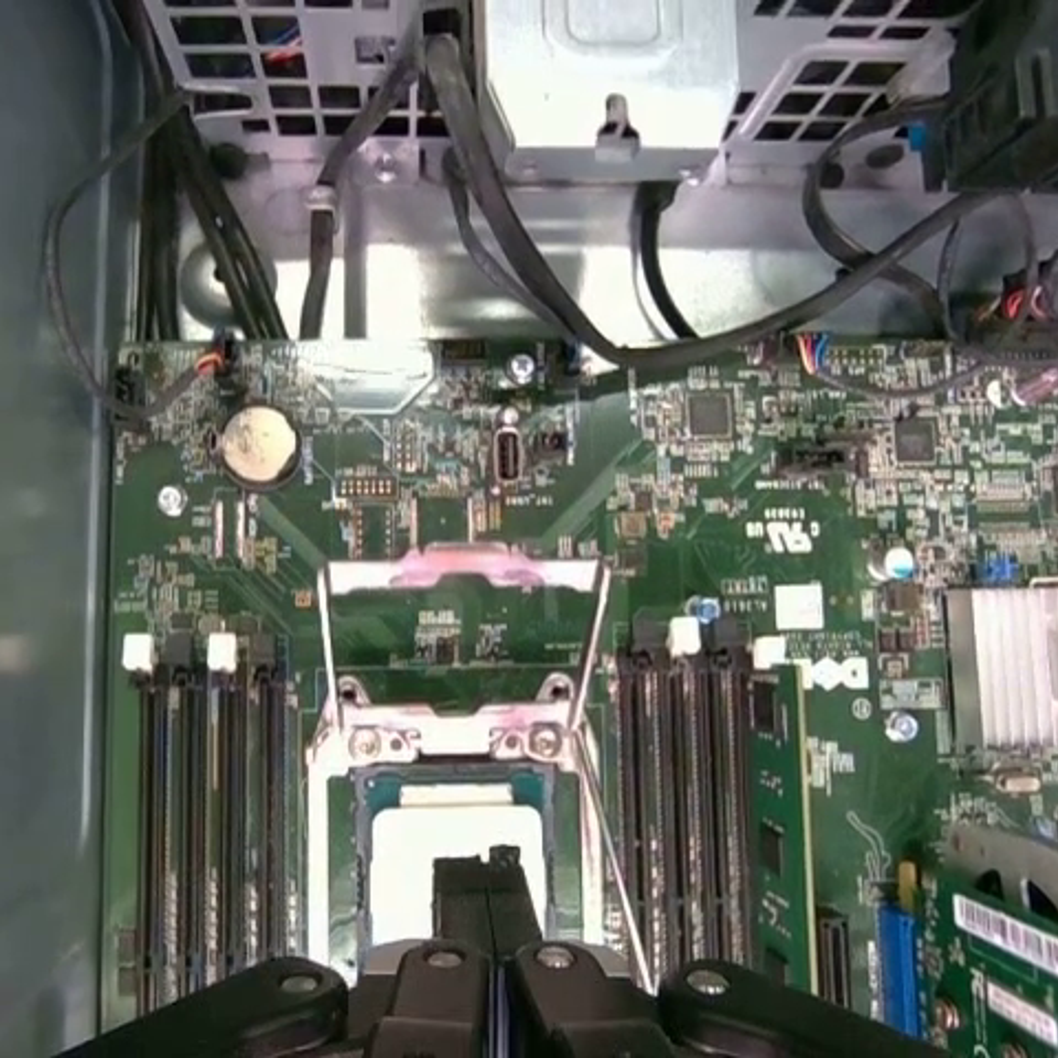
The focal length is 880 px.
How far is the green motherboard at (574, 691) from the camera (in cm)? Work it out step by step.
Actual size ≈ 22.7 cm
Edges: (110, 677), (958, 703)
Size in pixels = √((958 - 110)² + (703 - 677)²) = 848 px
Distance = focal length × actual size / size in pixels = 880 × 22.7 / 848 = 23.6 cm
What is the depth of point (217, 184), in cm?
25.0
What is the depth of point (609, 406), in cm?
24.1
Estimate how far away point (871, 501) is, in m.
0.240
